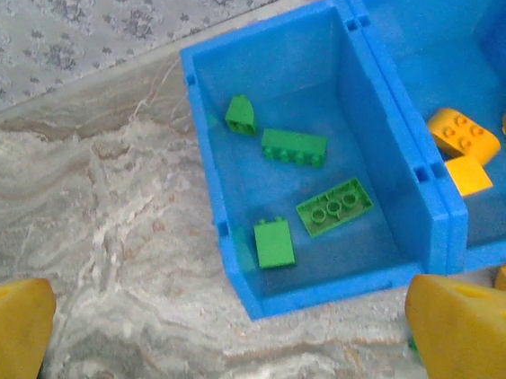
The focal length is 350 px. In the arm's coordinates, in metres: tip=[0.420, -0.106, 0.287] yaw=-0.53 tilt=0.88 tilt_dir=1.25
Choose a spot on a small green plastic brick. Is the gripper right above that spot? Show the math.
Small green plastic brick: pixel (342, 203)
Where the gripper would land: (291, 309)
Gap right in the image ≈ 0.052 m
Gap up in the image ≈ 0.092 m
Image right, in the arm's axes = (cos(yaw), sin(yaw)) = (cos(-0.53), sin(-0.53)) = (0.863, -0.506)
Image up, in the arm's axes = (-sin(yaw), cos(yaw)) = (0.506, 0.863)
Move = gap right × image right + gap up × image up = 0.052 × (0.863, -0.506) + 0.092 × (0.506, 0.863) = (0.091, 0.053) m
Goal = tip + move = (0.420, -0.106) + (0.091, 0.053) = (0.511, -0.053) m
Length of the move = √(0.091² + 0.053²) = 0.105 m
Lined up (within 0.02 m)? 0.105 ≥ 0.02, so no
